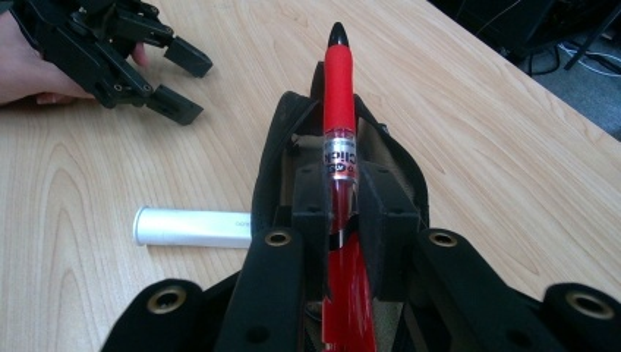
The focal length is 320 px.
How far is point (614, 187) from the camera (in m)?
0.277
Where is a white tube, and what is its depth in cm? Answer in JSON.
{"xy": [164, 226], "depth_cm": 20.5}
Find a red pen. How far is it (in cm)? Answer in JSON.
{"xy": [347, 333], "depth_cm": 9.2}
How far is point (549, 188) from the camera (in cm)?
27.1
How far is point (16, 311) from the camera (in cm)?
18.8
